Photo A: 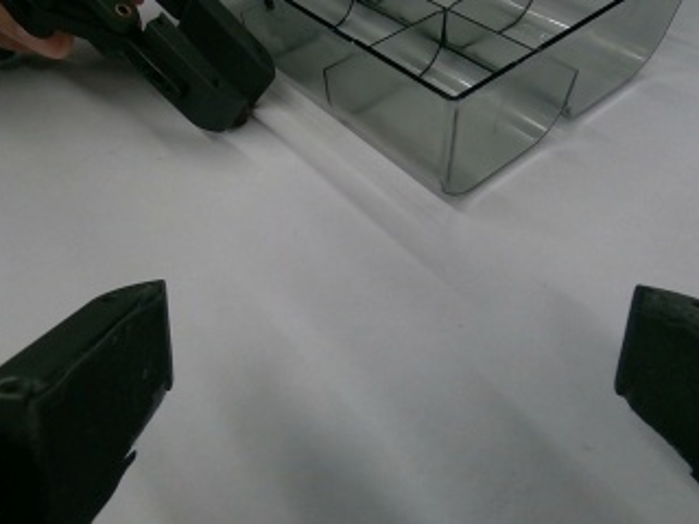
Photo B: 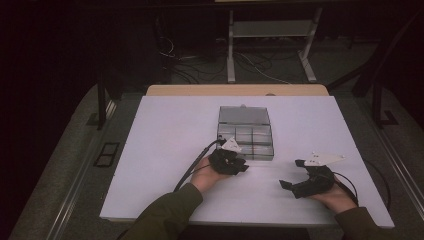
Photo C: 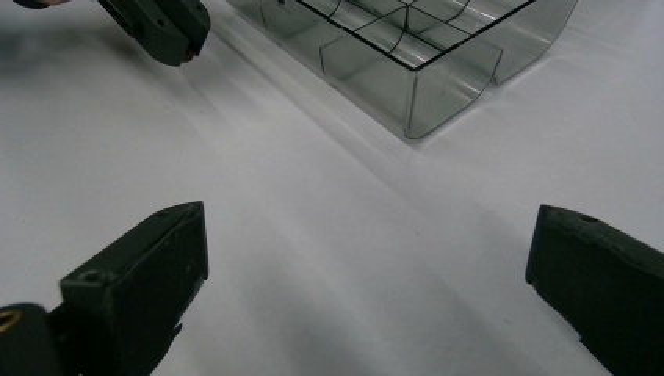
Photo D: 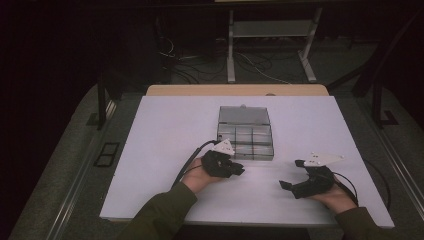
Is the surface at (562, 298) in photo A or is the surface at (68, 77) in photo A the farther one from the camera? The surface at (68, 77) in photo A
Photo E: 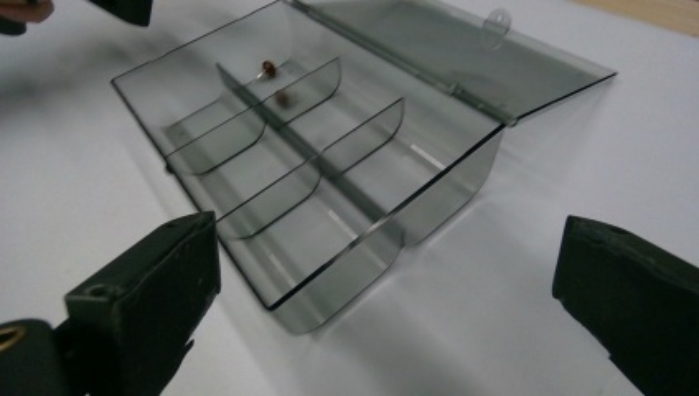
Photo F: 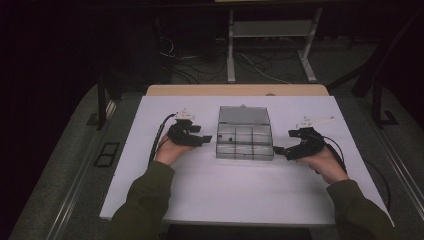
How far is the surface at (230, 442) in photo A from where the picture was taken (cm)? 12.0 cm
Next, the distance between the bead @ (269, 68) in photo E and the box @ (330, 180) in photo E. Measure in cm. 11.4 cm
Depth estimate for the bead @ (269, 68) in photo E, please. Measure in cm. 26.0 cm
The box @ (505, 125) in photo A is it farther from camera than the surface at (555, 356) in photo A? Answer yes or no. Yes
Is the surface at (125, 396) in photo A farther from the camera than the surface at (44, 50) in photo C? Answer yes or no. No
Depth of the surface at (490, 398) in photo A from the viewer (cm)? 12.2 cm
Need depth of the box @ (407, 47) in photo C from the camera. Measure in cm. 20.3 cm
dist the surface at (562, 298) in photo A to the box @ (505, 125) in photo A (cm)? 5.6 cm
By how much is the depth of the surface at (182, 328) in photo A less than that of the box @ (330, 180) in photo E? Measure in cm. 5.9 cm
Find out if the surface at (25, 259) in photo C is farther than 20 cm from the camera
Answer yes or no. No
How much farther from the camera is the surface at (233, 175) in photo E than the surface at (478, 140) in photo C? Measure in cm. 5.5 cm
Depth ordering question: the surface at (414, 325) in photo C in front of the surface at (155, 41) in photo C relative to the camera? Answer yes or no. Yes
